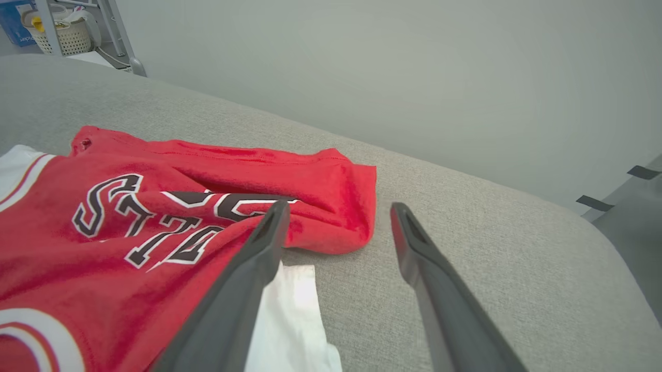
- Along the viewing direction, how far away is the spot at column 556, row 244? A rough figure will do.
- 11 in.
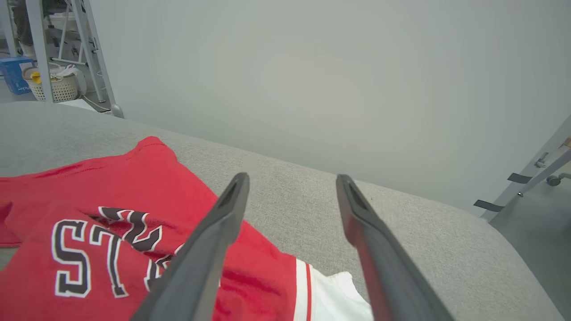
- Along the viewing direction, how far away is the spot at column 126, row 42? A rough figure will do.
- 23 in.
